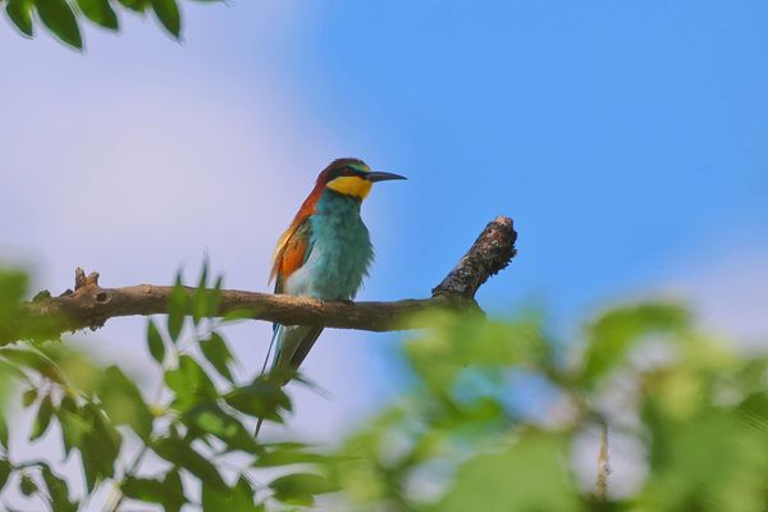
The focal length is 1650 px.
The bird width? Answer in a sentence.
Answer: From the image, the width of the bird is estimated at 0.08 meters.
